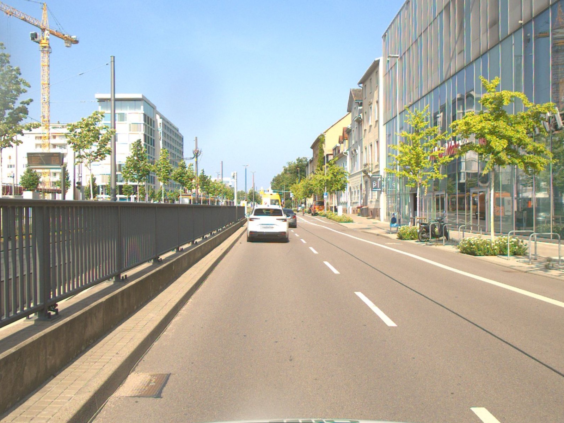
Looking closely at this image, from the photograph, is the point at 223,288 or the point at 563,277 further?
the point at 563,277

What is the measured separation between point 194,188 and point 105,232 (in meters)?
63.3

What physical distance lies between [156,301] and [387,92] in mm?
49094

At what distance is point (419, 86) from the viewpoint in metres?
43.0

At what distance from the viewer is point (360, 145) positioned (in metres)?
69.7

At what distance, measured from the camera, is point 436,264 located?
16.0 meters

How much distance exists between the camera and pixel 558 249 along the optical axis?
19701 mm

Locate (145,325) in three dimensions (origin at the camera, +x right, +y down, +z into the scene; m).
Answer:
(-1.57, 1.25, 6.57)

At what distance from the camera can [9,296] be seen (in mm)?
4244

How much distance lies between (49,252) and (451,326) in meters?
5.00

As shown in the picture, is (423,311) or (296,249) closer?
(423,311)

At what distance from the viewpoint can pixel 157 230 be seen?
9836 mm

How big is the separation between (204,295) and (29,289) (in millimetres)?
5345

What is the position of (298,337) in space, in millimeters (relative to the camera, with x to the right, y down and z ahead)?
(188, 1391, 6611)

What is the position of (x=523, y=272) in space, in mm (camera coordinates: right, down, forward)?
(6104, 1459, 14346)

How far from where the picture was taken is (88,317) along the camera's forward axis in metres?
5.40

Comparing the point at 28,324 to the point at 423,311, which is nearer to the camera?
the point at 28,324

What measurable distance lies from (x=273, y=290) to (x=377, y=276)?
3347 millimetres

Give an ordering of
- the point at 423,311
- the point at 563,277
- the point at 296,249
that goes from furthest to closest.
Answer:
1. the point at 296,249
2. the point at 563,277
3. the point at 423,311

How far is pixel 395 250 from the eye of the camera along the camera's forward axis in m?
21.2

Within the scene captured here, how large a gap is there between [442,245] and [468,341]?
17.4m

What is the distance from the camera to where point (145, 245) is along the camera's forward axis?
8.91 m

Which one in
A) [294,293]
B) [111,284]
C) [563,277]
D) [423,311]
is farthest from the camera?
[563,277]
